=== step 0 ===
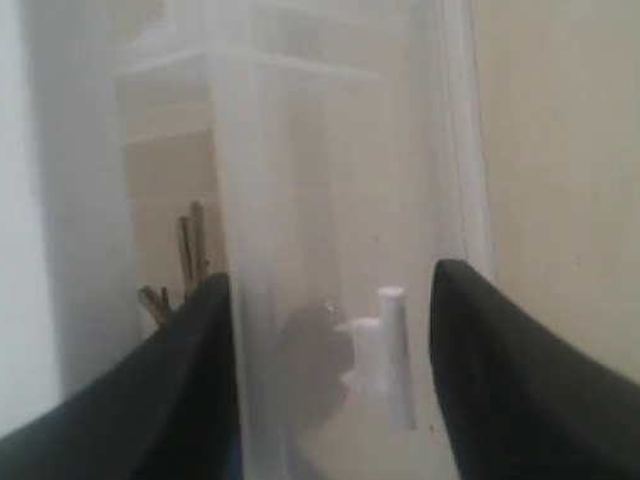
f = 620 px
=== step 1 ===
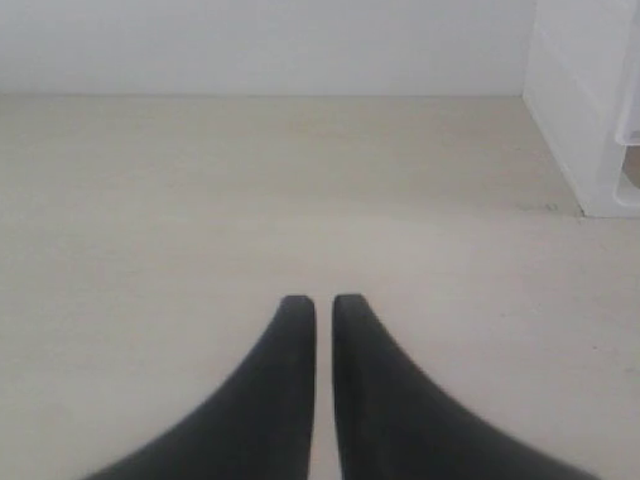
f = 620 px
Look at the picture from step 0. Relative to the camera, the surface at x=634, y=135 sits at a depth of 26.3cm.
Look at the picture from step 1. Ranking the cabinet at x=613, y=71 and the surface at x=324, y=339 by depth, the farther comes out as the cabinet at x=613, y=71.
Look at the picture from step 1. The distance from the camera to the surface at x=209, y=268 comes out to 42.5cm.
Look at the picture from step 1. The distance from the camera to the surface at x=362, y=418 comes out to 7.4cm.
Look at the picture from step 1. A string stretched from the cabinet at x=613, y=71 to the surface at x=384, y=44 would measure 25.6cm.
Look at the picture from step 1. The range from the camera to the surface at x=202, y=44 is 63.3cm.
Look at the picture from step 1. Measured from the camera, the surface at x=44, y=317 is 39.0cm away.
